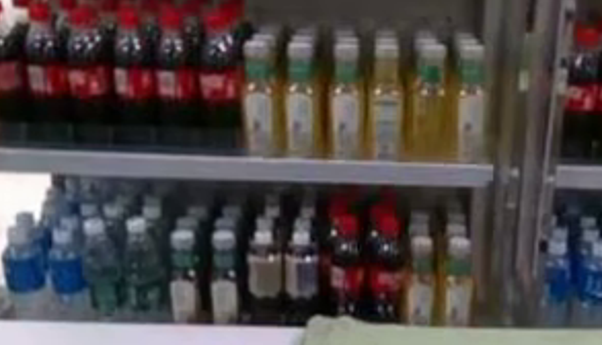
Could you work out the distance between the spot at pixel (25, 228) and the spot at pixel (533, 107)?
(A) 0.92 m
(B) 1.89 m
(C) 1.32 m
(A) 0.92 m
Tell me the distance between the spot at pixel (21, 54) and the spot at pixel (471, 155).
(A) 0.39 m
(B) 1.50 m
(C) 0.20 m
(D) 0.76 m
(D) 0.76 m
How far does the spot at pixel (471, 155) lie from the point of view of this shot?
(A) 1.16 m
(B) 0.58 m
(A) 1.16 m
